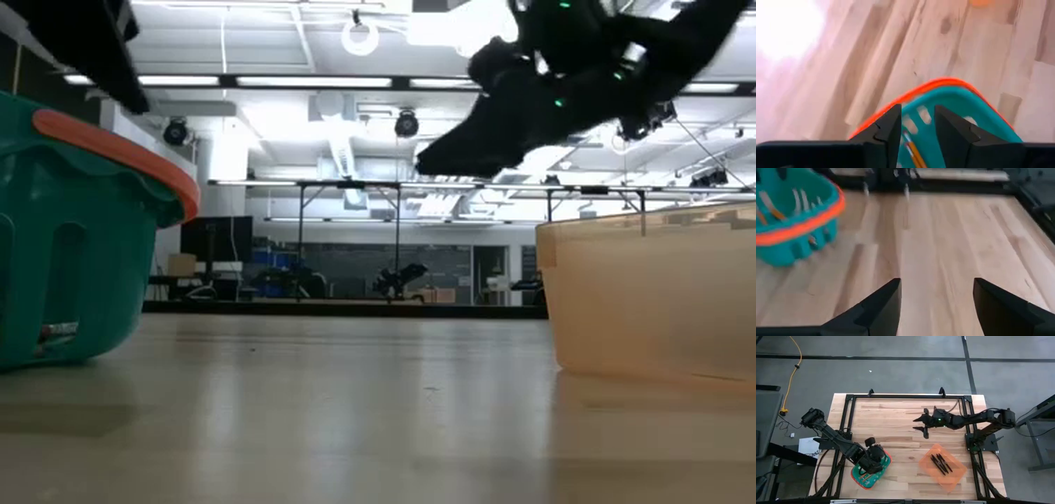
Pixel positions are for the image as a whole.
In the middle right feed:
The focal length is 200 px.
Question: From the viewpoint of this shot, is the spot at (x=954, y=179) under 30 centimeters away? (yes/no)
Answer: No.

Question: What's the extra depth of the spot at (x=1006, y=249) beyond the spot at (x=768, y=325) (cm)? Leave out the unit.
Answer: 11.3

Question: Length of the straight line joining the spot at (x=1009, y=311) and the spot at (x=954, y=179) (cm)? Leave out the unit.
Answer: 58.2

